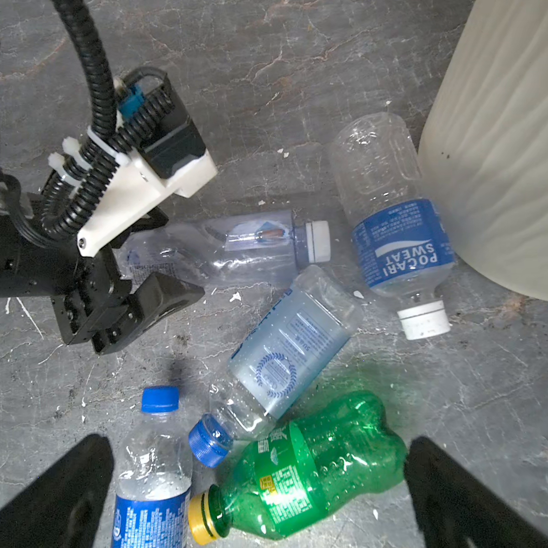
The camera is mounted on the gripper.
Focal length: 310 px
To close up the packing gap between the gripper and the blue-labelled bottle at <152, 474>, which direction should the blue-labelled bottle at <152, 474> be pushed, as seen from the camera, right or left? right
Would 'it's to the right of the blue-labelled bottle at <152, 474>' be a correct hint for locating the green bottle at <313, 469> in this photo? yes
